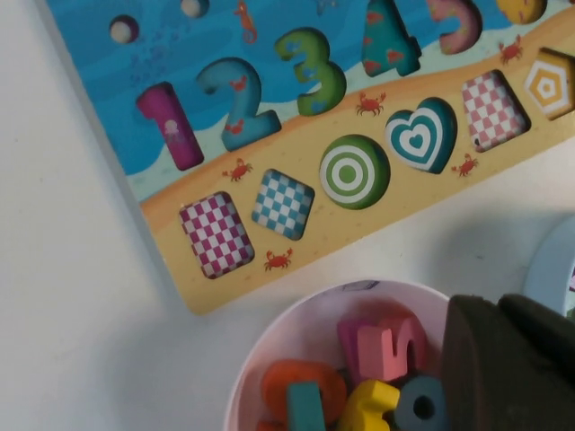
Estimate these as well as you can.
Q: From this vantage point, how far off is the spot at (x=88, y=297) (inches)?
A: ~9.6 inches
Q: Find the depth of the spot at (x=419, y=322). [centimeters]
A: ~24.9 centimeters
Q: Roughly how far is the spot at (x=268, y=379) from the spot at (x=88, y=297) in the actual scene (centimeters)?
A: ~8.7 centimeters
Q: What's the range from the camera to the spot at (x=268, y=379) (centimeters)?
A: ~24.2 centimeters
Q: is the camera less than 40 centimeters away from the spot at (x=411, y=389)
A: yep
